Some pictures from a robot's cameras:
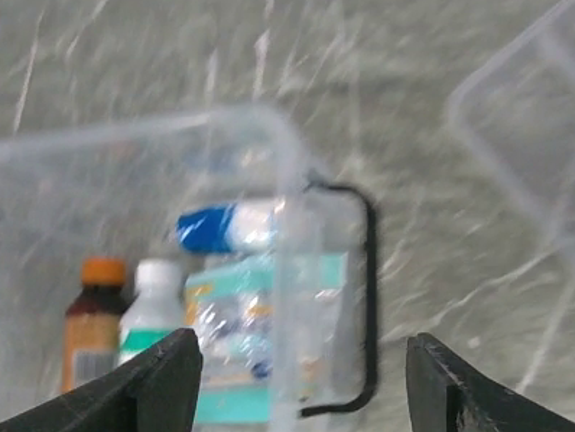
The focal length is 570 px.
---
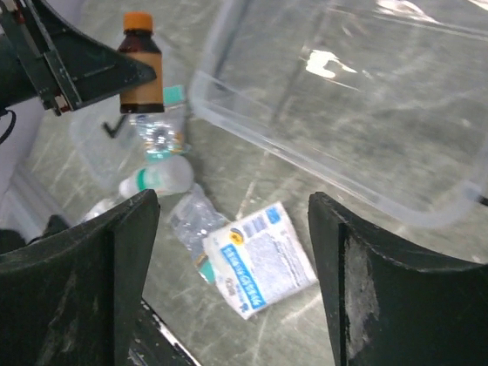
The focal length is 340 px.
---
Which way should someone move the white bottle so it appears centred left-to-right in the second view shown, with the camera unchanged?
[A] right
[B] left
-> A
